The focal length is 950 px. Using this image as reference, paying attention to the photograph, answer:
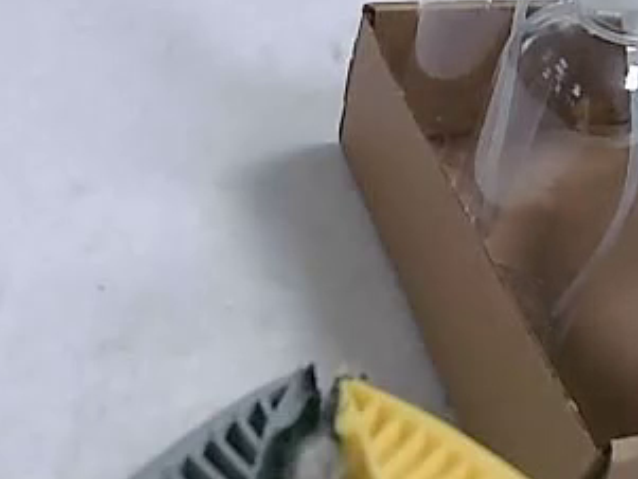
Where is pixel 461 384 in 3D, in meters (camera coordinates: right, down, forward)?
(0.036, 0.037, 0.243)

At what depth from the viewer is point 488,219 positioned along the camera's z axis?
0.238m

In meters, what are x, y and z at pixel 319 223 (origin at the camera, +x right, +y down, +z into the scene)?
(0.000, -0.005, 0.292)

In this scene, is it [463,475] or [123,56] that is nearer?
[463,475]

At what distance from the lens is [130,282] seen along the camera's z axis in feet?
0.873

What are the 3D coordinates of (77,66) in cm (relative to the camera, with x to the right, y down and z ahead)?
(-8.1, -5.8, 32.6)

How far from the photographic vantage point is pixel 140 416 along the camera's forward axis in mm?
239

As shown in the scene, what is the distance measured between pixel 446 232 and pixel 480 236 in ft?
0.062

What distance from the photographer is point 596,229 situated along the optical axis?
235 millimetres

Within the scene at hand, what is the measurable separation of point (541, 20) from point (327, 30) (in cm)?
16.3

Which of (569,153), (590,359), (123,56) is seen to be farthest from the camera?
(123,56)

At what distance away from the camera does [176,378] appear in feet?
0.812

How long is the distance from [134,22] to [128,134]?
0.061 meters

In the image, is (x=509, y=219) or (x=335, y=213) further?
(x=335, y=213)

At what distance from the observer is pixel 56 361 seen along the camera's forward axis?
0.807 feet

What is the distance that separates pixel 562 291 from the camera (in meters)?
0.268

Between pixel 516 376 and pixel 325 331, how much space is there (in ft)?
0.220

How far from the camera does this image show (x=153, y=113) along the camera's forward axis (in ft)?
1.033

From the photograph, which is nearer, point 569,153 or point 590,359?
point 569,153

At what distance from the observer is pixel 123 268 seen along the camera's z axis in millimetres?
269

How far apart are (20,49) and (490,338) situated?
7.70 inches

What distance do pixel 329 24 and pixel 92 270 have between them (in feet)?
0.487

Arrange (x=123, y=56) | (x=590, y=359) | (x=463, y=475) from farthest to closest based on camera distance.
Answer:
(x=123, y=56) > (x=590, y=359) > (x=463, y=475)
